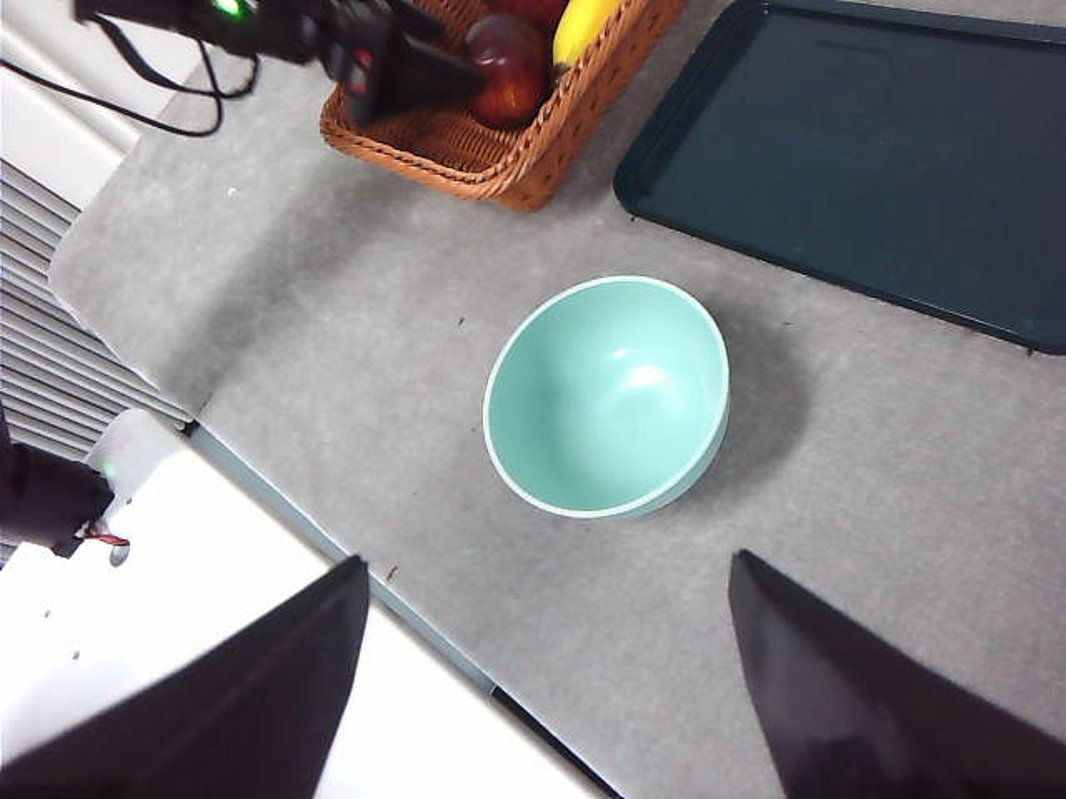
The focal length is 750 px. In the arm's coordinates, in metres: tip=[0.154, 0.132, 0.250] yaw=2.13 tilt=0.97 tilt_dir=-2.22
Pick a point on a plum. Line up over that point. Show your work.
Plum: pixel (508, 75)
Going straight down, the gripper lands at: (804, 722)
Offset right in the image ≈ -0.106 m
Offset up in the image ≈ 0.359 m
Image right, in the arm's axes = (cos(yaw), sin(yaw)) = (cos(2.13), sin(2.13)) = (-0.531, 0.848)
Image up, in the arm's axes = (-sin(yaw), cos(yaw)) = (-0.848, -0.531)
Move = offset right × image right + offset up × image up = -0.106 × (-0.531, 0.848) + 0.359 × (-0.848, -0.531) = (-0.248, -0.281) m
New position = tip + move = (0.154, 0.132) + (-0.248, -0.281) = (-0.094, -0.149) m
Distance to move = √((-0.248)² + (-0.281)²) = 0.375 m
Lined up before moving (within 0.02 m)? 0.375 ≥ 0.02, so no
